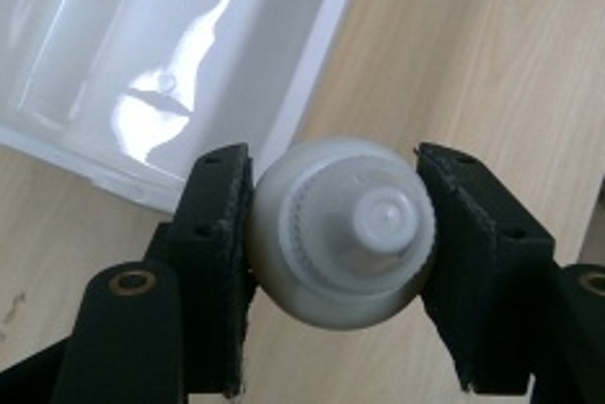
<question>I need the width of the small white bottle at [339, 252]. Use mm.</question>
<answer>28 mm</answer>
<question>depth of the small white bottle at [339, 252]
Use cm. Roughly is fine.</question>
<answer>8 cm</answer>
